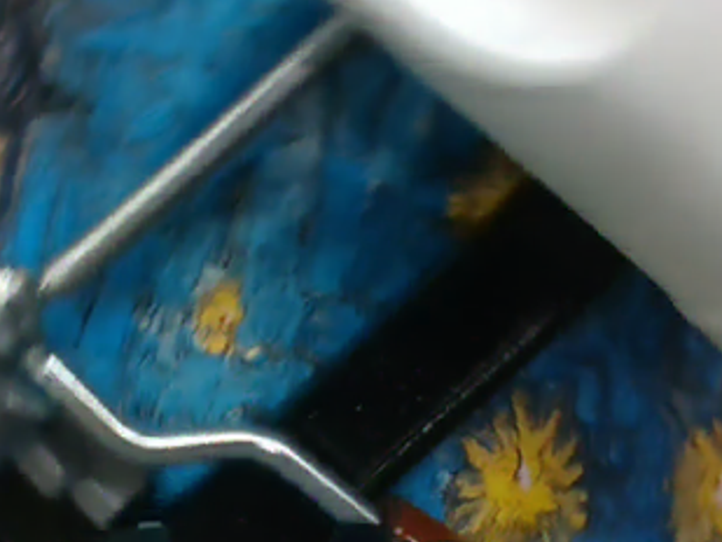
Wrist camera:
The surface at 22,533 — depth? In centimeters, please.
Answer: approximately 34.4 centimeters
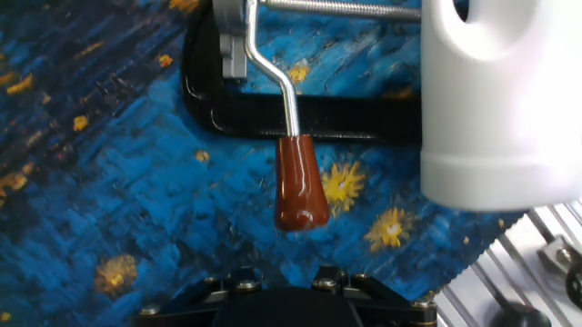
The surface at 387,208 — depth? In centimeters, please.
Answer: approximately 41.4 centimeters
